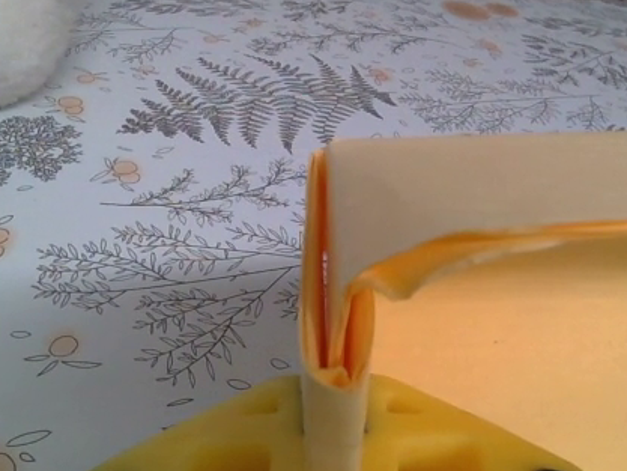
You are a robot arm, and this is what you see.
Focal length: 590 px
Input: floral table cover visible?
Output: Yep.
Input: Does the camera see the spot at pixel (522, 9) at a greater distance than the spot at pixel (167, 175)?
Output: Yep.
